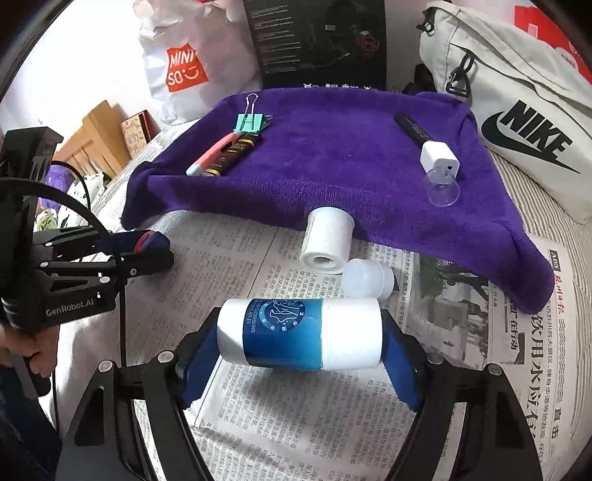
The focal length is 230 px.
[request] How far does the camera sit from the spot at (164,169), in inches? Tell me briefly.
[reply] About 7.8 inches.
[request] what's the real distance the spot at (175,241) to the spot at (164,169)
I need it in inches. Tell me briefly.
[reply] ~3.5 inches
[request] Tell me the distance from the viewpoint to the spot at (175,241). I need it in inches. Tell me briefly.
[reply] It's roughly 7.0 inches from the lens.
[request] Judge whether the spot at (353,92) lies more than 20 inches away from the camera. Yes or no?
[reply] No
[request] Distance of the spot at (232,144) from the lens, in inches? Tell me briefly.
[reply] It's 9.3 inches away.
